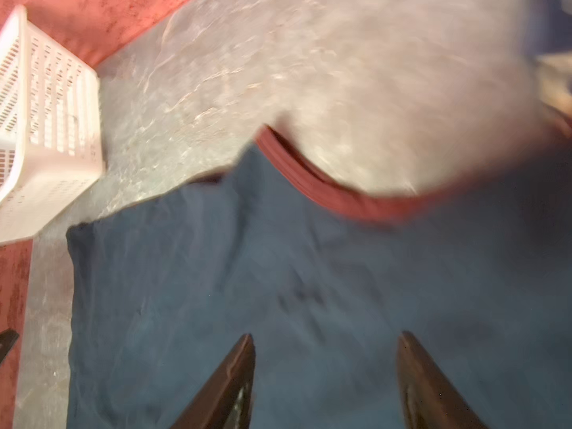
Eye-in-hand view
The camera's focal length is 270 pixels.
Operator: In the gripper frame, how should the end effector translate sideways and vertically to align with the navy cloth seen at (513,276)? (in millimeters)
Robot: Shift 119 mm right and 26 mm down.
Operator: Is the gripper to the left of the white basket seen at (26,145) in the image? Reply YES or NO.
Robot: NO
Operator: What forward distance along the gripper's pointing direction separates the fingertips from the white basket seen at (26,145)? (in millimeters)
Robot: The white basket seen at (26,145): 254 mm.
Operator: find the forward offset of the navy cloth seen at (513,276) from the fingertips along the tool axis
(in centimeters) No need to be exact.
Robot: 6 cm ahead.
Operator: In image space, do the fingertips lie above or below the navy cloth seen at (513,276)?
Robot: The fingertips appear below the navy cloth seen at (513,276) in the image.
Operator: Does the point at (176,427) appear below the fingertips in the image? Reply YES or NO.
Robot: YES.
